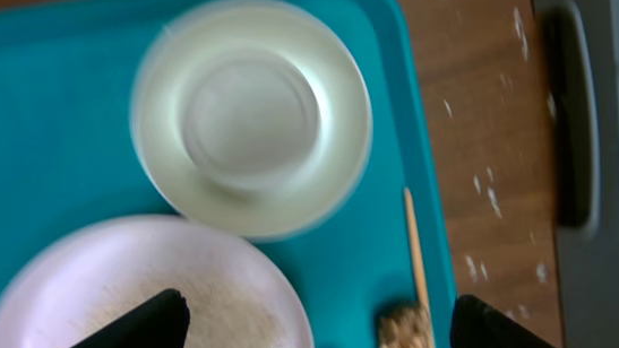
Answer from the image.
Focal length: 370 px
Prompt: Relative to the camera, is the spot at pixel (101, 229) nearer than the spot at pixel (392, 183)?
Response: Yes

Prompt: depth from camera for the spot at pixel (345, 292)
Response: 249 mm

Prompt: I'd like to know the distance between the spot at pixel (118, 276) and the spot at pixel (392, 183).
Response: 181 mm

Prompt: Camera distance of the spot at pixel (118, 276)?
Response: 222 mm

Prompt: Quick sanity check: the spot at pixel (363, 320) more than 500 mm out from the camera?
Response: No

